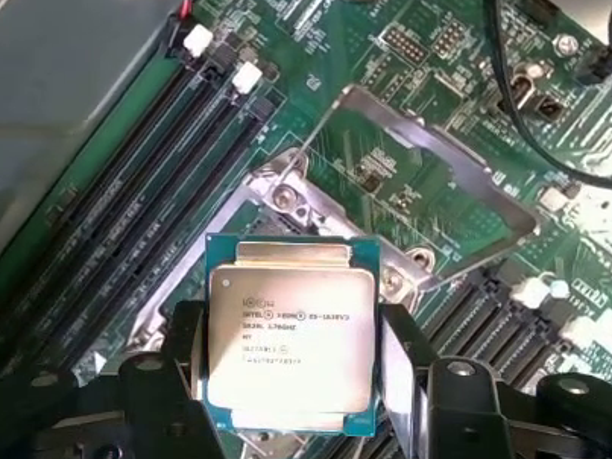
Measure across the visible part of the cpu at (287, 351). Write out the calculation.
True span ≈ 4.5 cm
Endpoints: (285, 431), (292, 238)
Span in the image = √((292 - 285)² + (431 - 238)²) = 193 px
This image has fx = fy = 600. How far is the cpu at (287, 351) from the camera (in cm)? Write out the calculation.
Depth = focal length × true span / span in the image = 600 × 4.5 / 193 = 14.0 cm
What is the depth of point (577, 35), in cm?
20.5
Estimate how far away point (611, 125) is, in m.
0.204
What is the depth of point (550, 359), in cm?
20.7
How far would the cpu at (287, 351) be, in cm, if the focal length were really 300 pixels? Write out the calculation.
Depth = focal length × true span / span in the image = 300 × 4.5 / 193 = 7.0 cm
